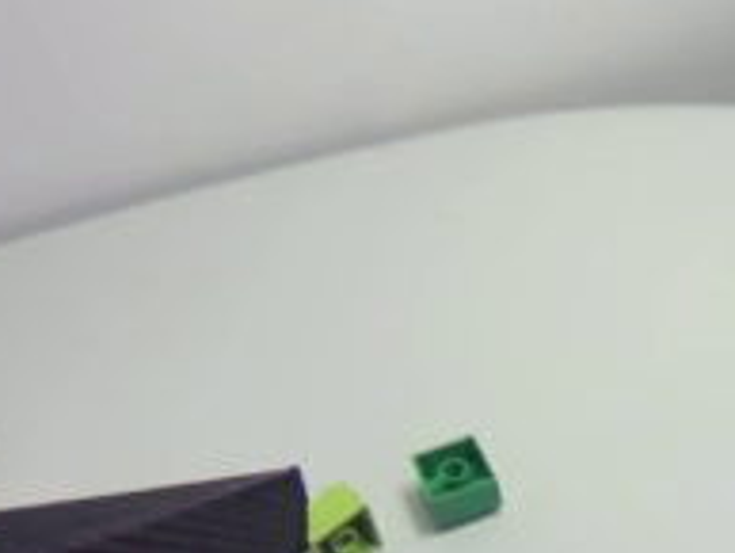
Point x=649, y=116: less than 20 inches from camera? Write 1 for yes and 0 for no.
0
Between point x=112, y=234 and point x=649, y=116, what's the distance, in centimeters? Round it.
Best guess: 44 centimeters.
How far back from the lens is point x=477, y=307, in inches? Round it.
Roughly 20 inches.
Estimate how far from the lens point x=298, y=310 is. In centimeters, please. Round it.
The depth is 54 centimeters.
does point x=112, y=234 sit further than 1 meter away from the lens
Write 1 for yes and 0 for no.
0
